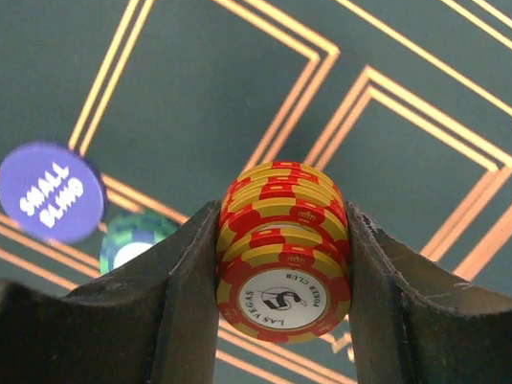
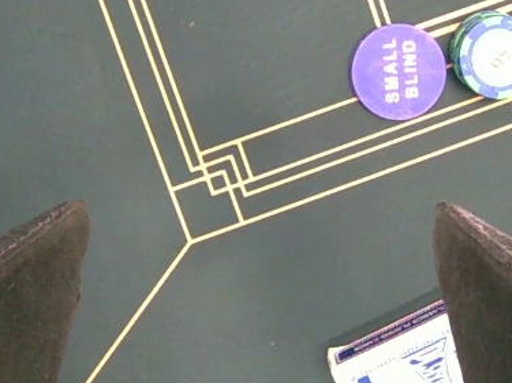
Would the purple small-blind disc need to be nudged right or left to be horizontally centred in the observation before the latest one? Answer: right
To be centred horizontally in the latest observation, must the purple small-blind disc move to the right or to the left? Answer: left
